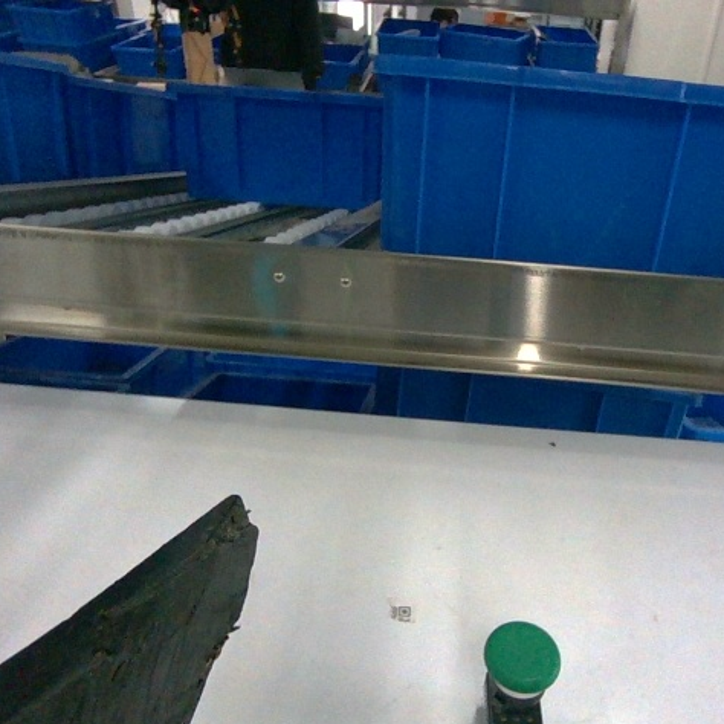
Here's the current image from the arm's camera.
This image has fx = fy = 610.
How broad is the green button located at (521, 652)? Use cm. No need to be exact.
4
